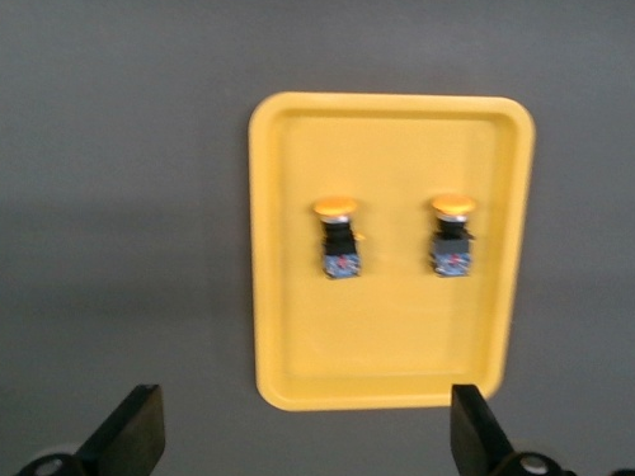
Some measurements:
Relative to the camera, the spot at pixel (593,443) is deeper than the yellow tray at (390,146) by 12.3 cm.
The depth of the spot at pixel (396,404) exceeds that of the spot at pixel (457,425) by 41.1 cm.
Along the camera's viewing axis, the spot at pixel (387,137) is 48.3 cm out.
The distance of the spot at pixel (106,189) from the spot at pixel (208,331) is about 18.3 cm.
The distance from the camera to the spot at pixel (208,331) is 54.0 cm.
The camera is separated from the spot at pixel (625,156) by 49.9 cm.
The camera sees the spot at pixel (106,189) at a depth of 48.9 cm.
